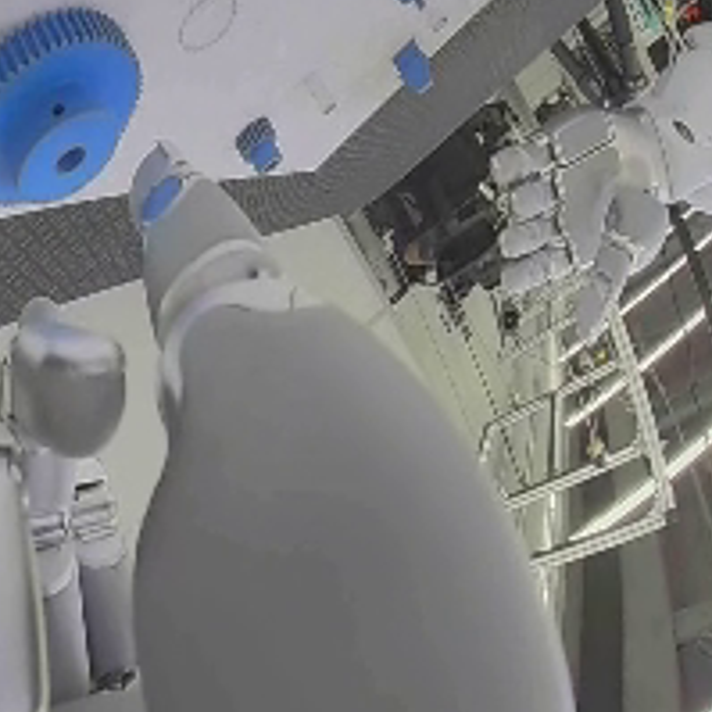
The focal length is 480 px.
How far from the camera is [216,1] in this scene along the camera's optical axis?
0.491 feet

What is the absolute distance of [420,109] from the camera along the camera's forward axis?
0.50 metres

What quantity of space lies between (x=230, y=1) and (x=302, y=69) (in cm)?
8.9

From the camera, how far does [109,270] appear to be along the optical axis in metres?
0.29

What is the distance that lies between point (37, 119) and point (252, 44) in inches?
4.28

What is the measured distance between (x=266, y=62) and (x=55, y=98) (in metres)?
0.12

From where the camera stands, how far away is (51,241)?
0.674ft

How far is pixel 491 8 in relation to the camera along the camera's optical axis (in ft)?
1.20

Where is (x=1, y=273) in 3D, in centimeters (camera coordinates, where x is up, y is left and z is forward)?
(3.6, 16.6, 18.7)

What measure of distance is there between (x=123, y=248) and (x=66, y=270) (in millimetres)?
46

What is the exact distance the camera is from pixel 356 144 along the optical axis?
0.45 metres

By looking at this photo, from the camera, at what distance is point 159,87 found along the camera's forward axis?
168mm

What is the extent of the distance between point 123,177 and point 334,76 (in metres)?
0.14

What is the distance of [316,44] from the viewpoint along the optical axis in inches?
9.04

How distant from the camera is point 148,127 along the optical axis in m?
0.18

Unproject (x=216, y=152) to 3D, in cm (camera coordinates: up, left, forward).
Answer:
(9.2, 7.3, 25.5)

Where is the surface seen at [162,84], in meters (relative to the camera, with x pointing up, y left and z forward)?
(0.087, 0.069, 0.168)
